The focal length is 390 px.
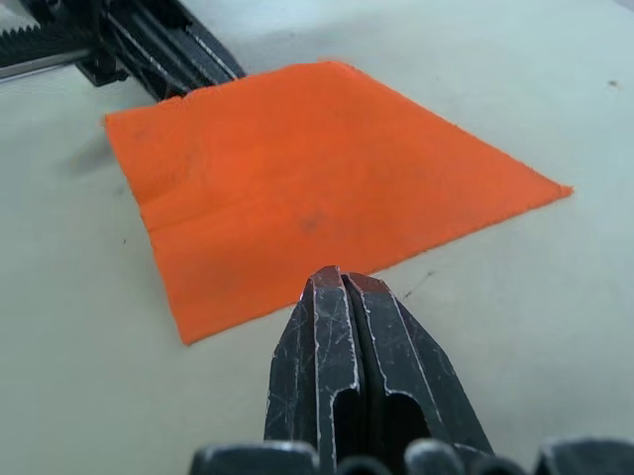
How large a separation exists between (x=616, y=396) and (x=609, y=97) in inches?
5.32

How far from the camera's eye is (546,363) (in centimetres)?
10.7

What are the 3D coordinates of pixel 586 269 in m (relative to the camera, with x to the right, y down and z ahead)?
(0.087, 0.011, 0.124)

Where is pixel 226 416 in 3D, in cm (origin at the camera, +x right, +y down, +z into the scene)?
(-2.4, 4.8, 10.1)

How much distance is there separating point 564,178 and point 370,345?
0.404ft

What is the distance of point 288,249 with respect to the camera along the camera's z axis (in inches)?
4.71

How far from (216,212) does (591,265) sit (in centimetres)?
12.2

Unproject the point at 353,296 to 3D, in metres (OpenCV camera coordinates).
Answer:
(0.007, 0.012, 0.077)

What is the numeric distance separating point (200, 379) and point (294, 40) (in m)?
0.173

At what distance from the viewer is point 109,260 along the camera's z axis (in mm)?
129

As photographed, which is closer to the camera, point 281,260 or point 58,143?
point 281,260

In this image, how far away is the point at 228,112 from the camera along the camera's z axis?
12.8 cm

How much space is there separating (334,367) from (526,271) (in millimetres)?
91

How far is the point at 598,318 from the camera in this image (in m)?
0.115

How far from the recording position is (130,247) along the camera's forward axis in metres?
0.132

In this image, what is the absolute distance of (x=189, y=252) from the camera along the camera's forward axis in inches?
4.61

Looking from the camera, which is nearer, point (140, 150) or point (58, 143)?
point (140, 150)

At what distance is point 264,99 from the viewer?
13.2 cm

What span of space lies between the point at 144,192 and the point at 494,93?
15.3cm

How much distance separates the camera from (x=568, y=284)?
4.76 inches
